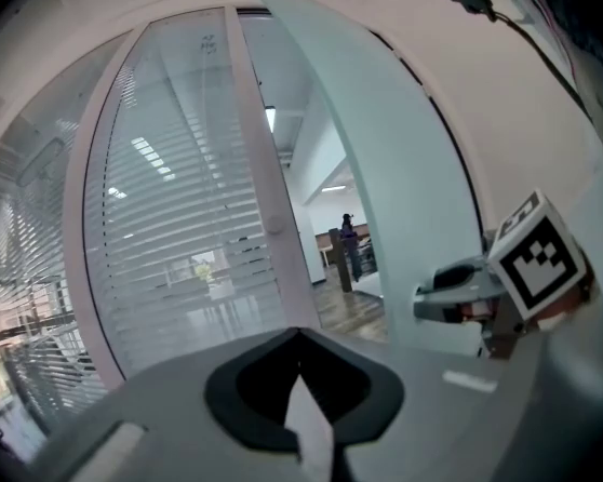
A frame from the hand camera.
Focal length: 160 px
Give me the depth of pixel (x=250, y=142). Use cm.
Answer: 26.8
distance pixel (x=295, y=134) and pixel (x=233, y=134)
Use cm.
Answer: 342.3
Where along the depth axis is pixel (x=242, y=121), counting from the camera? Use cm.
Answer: 26.7
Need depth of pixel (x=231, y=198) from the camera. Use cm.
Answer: 25.3
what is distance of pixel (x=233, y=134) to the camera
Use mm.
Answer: 262
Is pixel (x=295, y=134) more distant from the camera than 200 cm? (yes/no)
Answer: Yes
